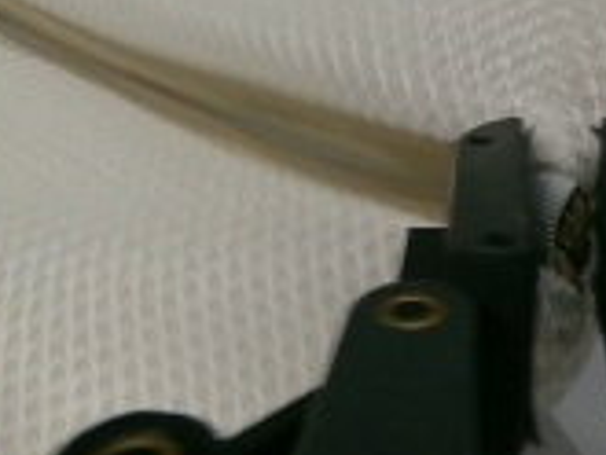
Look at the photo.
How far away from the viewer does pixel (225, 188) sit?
around 5.7 in
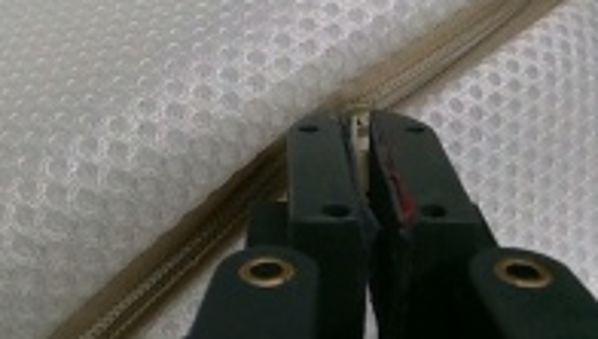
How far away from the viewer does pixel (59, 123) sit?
around 4.9 in
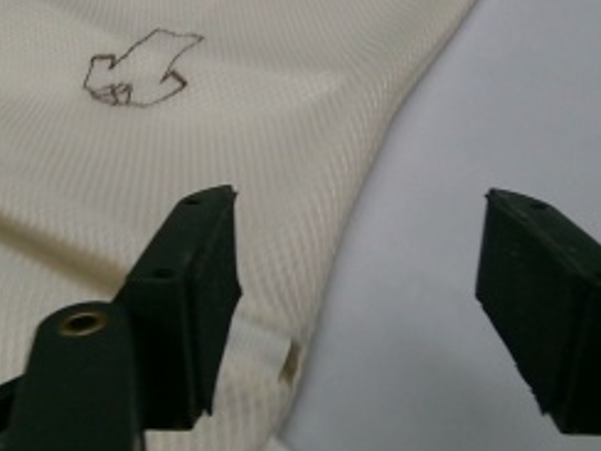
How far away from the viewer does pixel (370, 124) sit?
around 9.2 in
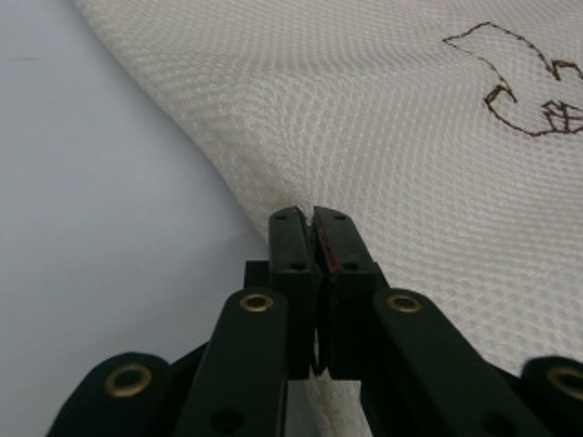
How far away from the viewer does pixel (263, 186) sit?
around 4.8 in
